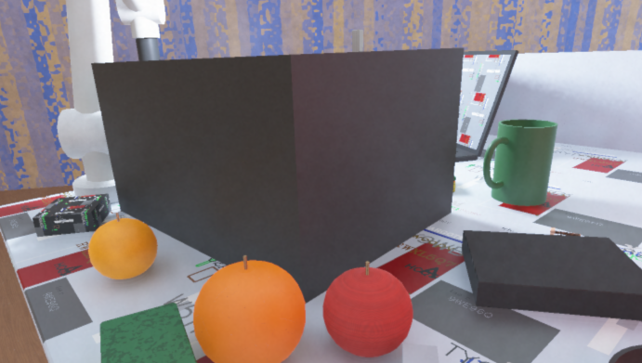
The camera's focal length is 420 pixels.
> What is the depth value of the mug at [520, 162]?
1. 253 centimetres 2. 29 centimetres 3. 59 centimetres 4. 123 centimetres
3
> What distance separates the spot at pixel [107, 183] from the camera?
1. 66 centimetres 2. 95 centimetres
1
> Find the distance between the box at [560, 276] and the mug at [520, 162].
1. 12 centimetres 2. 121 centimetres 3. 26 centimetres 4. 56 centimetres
3
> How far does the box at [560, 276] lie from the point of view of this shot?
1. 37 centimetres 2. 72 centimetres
1
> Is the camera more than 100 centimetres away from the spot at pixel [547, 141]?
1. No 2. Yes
1
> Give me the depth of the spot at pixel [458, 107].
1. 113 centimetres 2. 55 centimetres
2
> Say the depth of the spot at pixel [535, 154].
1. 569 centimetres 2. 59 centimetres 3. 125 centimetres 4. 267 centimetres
2
